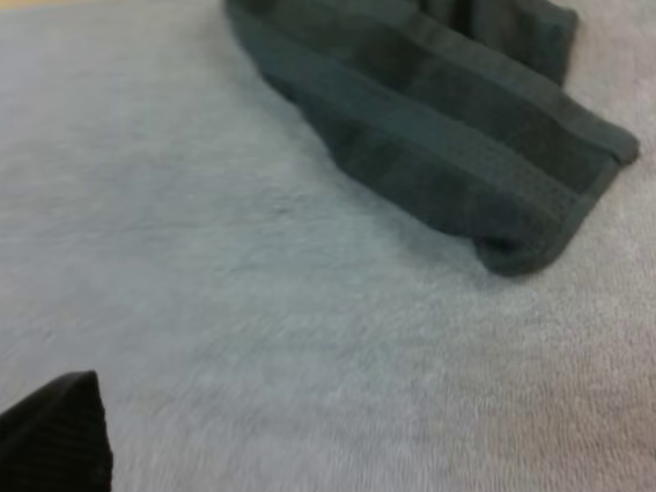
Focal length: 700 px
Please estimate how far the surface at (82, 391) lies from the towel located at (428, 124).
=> ~0.307 metres
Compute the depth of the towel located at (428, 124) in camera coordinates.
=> ~0.375 metres
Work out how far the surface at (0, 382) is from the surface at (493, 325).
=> ~0.264 metres
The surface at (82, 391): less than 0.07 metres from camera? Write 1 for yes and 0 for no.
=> 0
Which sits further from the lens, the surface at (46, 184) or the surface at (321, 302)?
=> the surface at (46, 184)
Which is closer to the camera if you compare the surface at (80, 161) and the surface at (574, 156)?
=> the surface at (574, 156)
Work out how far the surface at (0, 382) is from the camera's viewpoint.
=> ~0.387 metres
